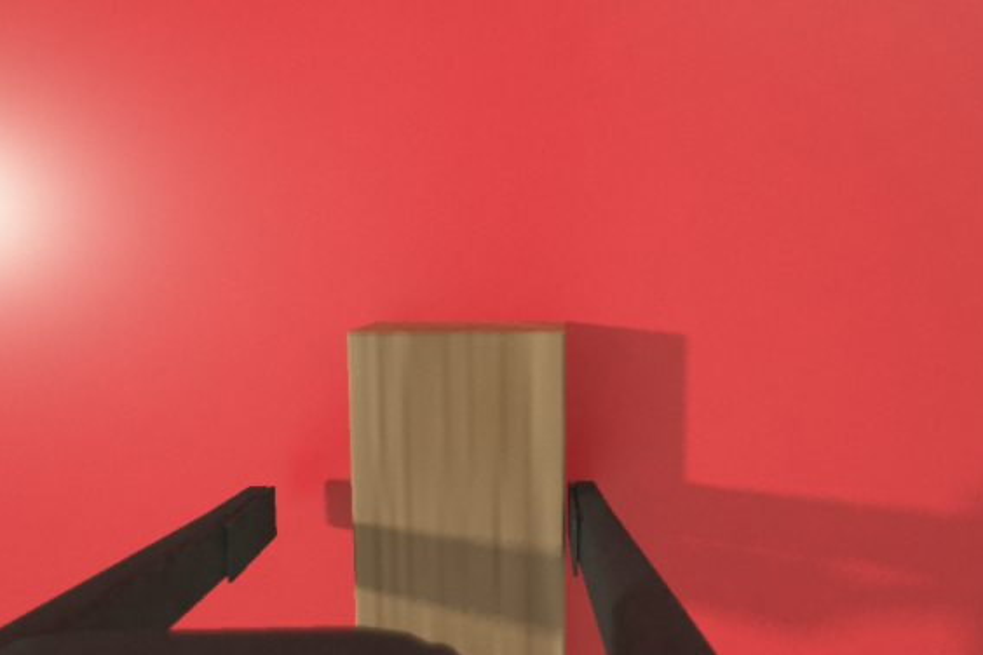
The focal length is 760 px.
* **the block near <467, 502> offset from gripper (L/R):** right 1.2 centimeters
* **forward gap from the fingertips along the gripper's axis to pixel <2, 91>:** 1.5 centimeters
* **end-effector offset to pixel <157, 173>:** left 6.2 centimeters, up 7.6 centimeters, forward 1.4 centimeters
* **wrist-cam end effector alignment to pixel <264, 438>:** left 4.0 centimeters, up 1.3 centimeters
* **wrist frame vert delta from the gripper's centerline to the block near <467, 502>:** up 0.6 centimeters
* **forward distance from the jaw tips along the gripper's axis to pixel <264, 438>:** 1.4 centimeters
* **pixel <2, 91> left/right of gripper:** left
